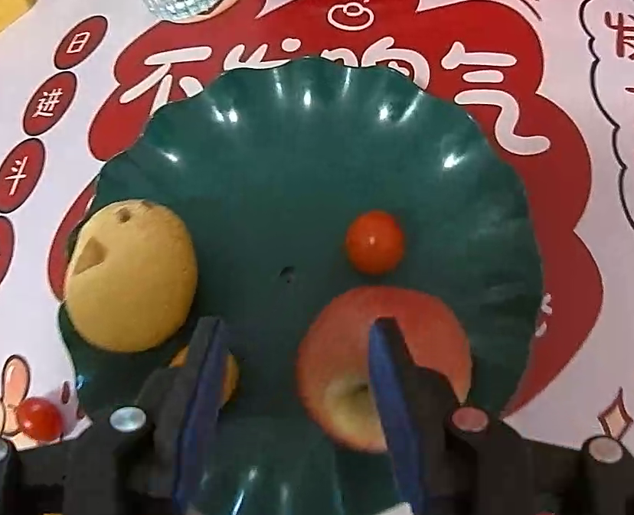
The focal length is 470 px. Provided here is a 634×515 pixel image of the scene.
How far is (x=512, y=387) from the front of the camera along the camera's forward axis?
7.03 inches

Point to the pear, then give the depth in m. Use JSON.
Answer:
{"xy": [131, 279], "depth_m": 0.188}

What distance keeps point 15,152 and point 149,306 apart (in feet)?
0.76

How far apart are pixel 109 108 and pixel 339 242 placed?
0.20m

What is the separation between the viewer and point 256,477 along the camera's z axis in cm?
19.7

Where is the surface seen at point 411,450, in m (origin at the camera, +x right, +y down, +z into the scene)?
(0.017, 0.036, 0.079)

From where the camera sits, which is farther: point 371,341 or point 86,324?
point 86,324

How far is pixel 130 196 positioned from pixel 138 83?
0.364 ft

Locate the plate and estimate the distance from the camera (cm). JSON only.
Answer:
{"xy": [295, 141], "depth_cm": 25.2}

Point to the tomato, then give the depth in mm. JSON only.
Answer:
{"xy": [374, 242], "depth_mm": 206}

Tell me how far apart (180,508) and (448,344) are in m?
0.12

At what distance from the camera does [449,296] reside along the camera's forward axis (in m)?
0.21

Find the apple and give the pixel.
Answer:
(357, 348)

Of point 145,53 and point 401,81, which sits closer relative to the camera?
point 401,81

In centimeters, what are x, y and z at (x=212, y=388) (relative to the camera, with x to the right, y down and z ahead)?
(-2.3, 3.0, 10.0)

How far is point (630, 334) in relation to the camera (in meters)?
0.20

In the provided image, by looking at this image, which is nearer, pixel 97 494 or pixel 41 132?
pixel 97 494

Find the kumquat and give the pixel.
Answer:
(228,371)

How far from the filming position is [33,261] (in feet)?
0.90

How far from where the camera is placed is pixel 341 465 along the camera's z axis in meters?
0.20

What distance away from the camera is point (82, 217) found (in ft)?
0.91

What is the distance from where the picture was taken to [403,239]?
209 millimetres
